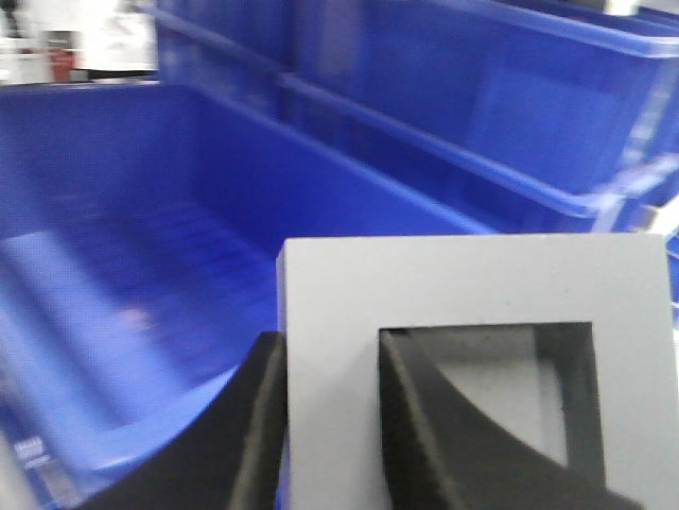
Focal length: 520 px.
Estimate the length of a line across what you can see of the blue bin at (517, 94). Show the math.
Physical size ≈ 48.1 cm
Edges: (296, 68), (666, 113)
Size in the image = √((666 - 296)² + (113 - 68)²) = 373 px
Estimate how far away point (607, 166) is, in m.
0.530
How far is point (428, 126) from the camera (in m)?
0.646
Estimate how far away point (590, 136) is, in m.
0.509
